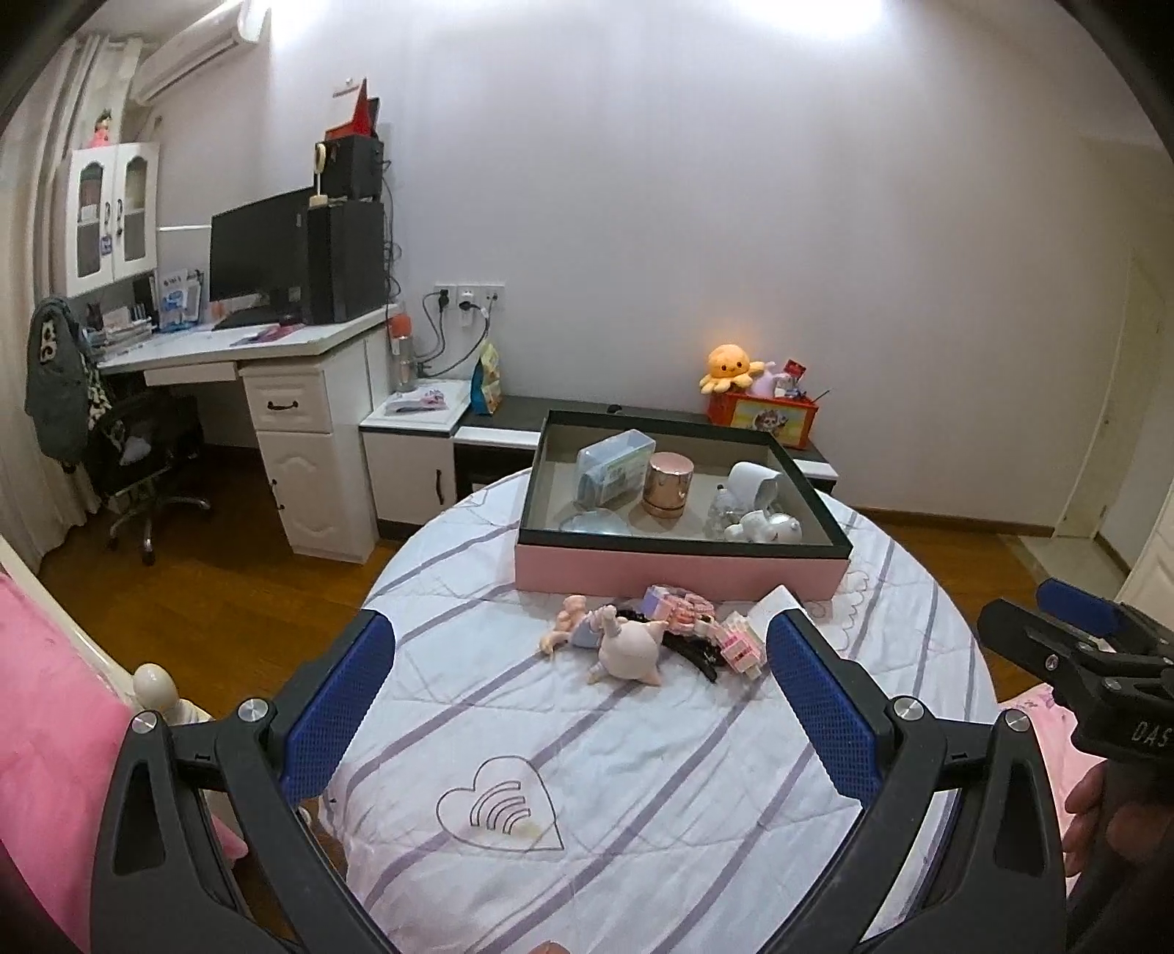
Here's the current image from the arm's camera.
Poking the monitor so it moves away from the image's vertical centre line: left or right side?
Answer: Right.
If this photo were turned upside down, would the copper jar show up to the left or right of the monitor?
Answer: Left.
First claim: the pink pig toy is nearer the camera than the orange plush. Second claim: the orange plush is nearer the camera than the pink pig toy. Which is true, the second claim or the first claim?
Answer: The first claim.
